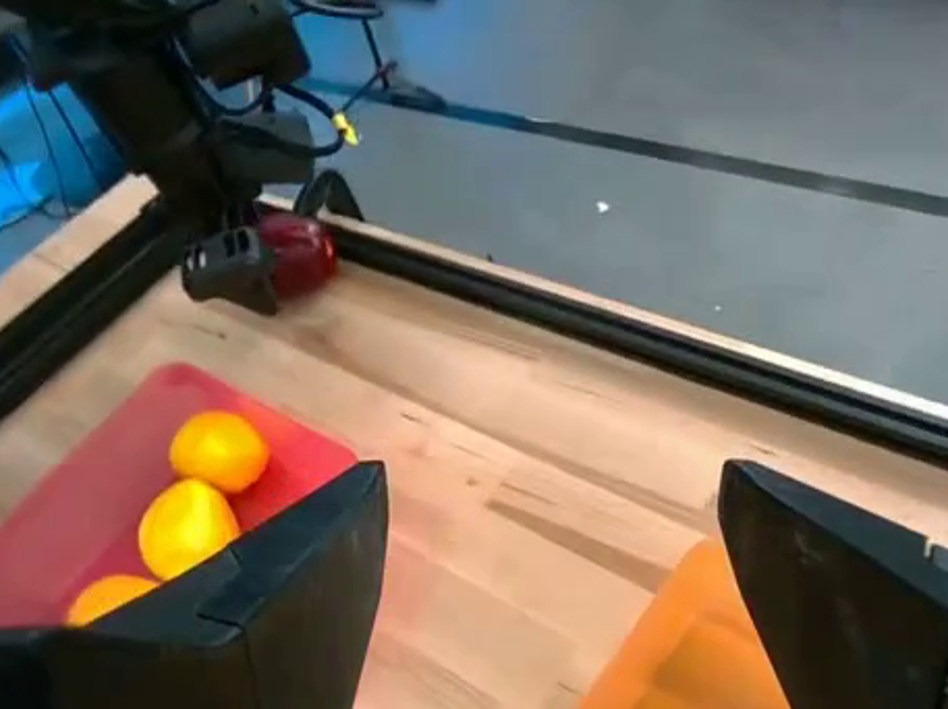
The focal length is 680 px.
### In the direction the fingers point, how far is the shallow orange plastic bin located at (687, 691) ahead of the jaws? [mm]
162 mm from the fingertips.

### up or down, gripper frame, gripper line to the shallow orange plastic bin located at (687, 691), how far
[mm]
I'd say 209 mm down.

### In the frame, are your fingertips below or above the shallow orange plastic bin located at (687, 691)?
The fingertips appear above the shallow orange plastic bin located at (687, 691) in the frame.

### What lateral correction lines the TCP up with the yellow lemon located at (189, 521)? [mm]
It comes to 198 mm left.

